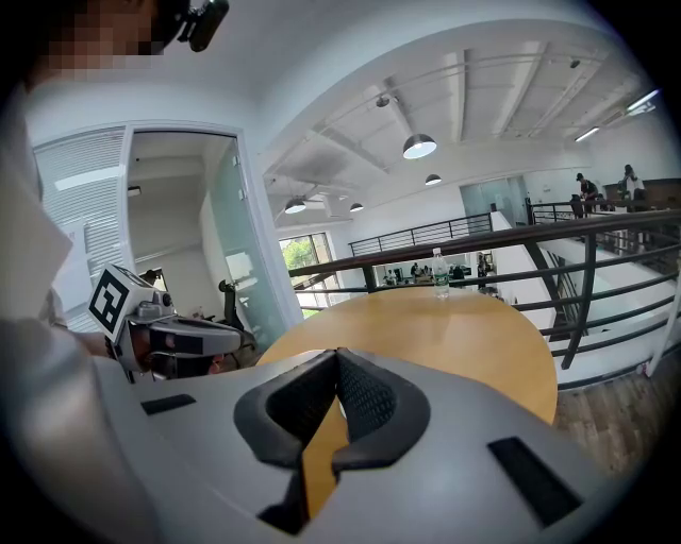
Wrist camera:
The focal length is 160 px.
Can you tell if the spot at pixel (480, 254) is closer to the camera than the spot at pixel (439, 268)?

no

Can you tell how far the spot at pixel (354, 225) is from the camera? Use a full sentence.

Along the camera's viewing axis, the spot at pixel (354, 225) is 7.2 m out.

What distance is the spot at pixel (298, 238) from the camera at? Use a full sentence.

Along the camera's viewing axis, the spot at pixel (298, 238) is 5.9 m out.

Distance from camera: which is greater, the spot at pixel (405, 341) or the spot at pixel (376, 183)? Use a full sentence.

Of the two, the spot at pixel (405, 341) and the spot at pixel (376, 183), the farther is the spot at pixel (376, 183).

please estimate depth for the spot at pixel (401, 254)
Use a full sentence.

The range from the camera to the spot at pixel (401, 254) is 0.9 m.

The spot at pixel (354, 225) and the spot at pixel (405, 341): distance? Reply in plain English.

Straight-line distance, the spot at pixel (354, 225) to the spot at pixel (405, 341): 7.1 m.

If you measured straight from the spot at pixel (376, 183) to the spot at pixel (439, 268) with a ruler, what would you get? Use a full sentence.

The straight-line distance between the spot at pixel (376, 183) and the spot at pixel (439, 268) is 6.6 m.

